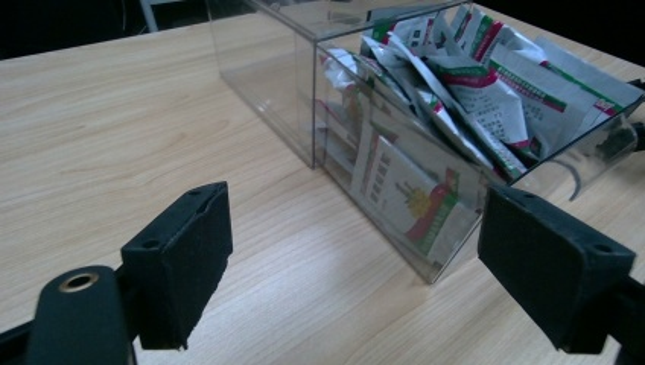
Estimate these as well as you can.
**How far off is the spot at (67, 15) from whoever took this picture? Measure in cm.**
128.5 cm

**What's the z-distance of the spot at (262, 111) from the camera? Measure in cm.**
31.2 cm

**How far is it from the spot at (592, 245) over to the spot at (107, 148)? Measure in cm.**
32.8 cm

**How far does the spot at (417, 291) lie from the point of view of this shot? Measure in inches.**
8.2 in

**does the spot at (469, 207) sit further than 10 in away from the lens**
no

